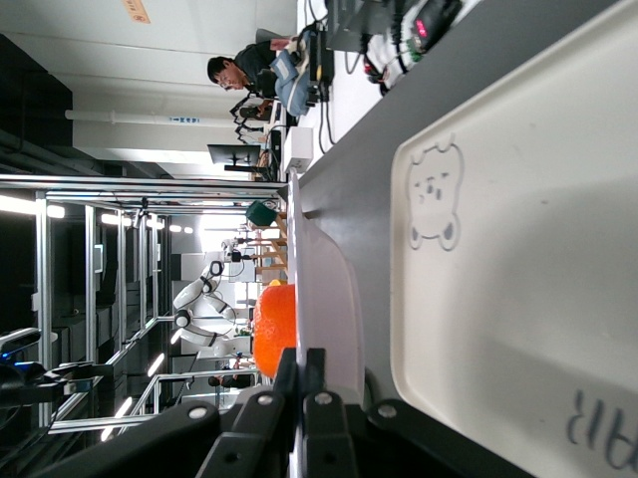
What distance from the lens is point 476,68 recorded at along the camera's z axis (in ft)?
0.964

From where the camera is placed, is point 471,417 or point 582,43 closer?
point 582,43

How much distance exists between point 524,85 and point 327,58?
0.692m

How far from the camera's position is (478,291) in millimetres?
282

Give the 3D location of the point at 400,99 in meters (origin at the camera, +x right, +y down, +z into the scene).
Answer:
(0.092, -0.166, 0.450)

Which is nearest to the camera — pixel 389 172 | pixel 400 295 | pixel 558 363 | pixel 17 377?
pixel 558 363

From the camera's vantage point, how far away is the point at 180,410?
0.364 feet

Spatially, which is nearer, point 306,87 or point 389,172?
point 389,172

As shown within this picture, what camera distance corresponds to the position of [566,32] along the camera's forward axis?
210mm

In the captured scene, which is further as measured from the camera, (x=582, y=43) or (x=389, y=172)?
(x=389, y=172)

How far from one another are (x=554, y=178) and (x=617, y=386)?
0.110 meters

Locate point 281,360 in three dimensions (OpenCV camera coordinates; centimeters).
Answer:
(-1.5, 4.6, 14.8)

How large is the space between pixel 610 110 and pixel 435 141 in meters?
0.176

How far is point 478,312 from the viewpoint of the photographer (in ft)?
0.922

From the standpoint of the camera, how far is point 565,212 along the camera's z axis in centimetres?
20.7

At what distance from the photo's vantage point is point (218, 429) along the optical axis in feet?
0.360

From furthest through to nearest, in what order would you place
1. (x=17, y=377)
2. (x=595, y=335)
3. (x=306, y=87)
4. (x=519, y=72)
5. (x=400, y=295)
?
1. (x=306, y=87)
2. (x=17, y=377)
3. (x=400, y=295)
4. (x=519, y=72)
5. (x=595, y=335)

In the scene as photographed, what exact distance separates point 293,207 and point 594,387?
175mm

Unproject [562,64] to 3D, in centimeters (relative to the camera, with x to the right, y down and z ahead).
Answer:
(13.2, -9.7, 20.9)

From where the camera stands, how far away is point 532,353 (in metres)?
0.228

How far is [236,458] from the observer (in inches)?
3.37

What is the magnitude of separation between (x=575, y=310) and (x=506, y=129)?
12.4 cm

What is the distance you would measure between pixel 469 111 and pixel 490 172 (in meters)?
0.055
